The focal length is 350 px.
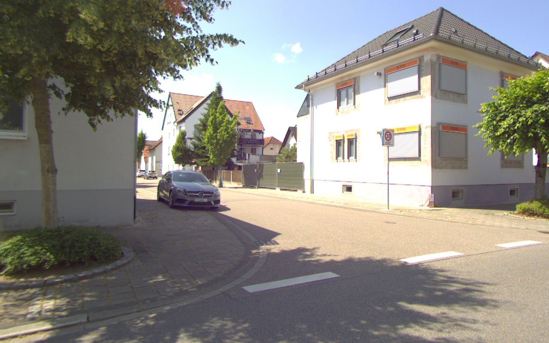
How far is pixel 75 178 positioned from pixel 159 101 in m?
3.27

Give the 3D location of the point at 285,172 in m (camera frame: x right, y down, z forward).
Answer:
(0.79, 0.04, 25.04)

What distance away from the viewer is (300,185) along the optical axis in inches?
921

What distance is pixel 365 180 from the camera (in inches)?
715

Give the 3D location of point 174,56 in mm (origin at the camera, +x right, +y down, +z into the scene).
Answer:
(-1186, -1311, 4106)

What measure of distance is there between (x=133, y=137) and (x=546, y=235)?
10620mm

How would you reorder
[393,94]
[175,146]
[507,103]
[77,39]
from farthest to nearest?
[175,146] > [393,94] > [507,103] > [77,39]

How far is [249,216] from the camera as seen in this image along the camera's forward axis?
11.0 m

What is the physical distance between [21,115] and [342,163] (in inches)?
599

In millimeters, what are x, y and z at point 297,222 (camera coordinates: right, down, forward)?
(645, 1361, 9690)

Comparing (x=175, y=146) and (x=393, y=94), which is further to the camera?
(x=175, y=146)

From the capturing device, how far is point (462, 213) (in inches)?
488

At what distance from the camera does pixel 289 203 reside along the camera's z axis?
47.7 feet

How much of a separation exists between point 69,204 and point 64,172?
0.71m

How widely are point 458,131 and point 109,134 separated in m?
14.4

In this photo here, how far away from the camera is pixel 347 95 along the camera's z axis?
768 inches

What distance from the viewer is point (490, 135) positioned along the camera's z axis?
13031 mm

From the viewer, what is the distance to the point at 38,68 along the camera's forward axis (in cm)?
399

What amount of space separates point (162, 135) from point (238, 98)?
15201mm

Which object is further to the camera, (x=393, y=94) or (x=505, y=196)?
(x=505, y=196)

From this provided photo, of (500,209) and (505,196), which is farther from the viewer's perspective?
(505,196)

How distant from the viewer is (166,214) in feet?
34.1

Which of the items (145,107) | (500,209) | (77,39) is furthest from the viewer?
(500,209)
